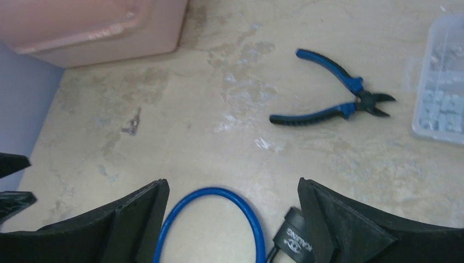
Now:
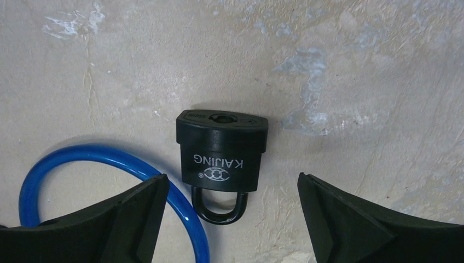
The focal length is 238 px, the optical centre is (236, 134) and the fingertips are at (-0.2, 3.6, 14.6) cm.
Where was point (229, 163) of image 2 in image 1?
[304, 243]
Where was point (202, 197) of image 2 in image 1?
[276, 254]
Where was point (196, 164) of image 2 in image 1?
[287, 234]
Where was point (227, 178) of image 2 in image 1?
[298, 252]
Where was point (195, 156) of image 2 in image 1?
[288, 229]
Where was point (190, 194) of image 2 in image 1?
[270, 248]
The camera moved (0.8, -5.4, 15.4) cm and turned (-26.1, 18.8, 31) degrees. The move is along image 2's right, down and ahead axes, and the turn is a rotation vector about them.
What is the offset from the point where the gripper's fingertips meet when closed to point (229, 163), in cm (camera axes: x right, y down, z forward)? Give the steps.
Same point in image 1: (304, 243)
Lens distortion: small
With the camera's turn undone = (304, 243) rotated by (26.1, -18.8, -31) degrees = (238, 105)
Disparity in y = 105 − 163 = -58 px
Pixels from centre = 105 − 134 = -29 px
Depth = (focal length × move down − pixels from centre × move ahead) ÷ disparity = (238 × (-5.4) − (-29) × 15.4) ÷ (-58) = (-1285.2 − (-446.6)) ÷ (-58) = -838.6 ÷ (-58) = 14.5 cm
Right of the camera = (x − centre x) × depth ÷ focal length = (229 − 236) × 14.5 ÷ 238 = -0.4 cm
Down from the camera = (y − centre y) × depth ÷ focal length = (163 − 134) × 14.5 ÷ 238 = 1.8 cm
Offset = (right, down, depth) − fingertips = (-0.4, 1.8, 14.5) − (-0.2, 3.6, 14.6) = (-0.2, -1.8, -0.1) cm
Between the fingers? maybe
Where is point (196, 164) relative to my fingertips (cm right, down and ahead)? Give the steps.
Same point in image 1: (287, 234)
Lens distortion: small
With the camera's turn undone = (287, 234) rotated by (26.1, -18.8, -31) degrees = (222, 107)
Disparity in y = 107 − 164 = -57 px
Pixels from centre = 107 − 134 = -27 px
Depth = (focal length × move down − pixels from centre × move ahead) ÷ disparity = (238 × (-5.4) − (-27) × 15.4) ÷ (-57) = (-1285.2 − (-415.8)) ÷ (-57) = -869.4 ÷ (-57) = 15.3 cm
Right of the camera = (x − centre x) × depth ÷ focal length = (196 − 236) × 15.3 ÷ 238 = -2.6 cm
Down from the camera = (y − centre y) × depth ÷ focal length = (164 − 134) × 15.3 ÷ 238 = 1.9 cm
Offset = (right, down, depth) − fingertips = (-2.6, 1.9, 15.3) − (-0.2, 3.6, 14.6) = (-2.4, -1.7, 0.7) cm
Between the fingers? no
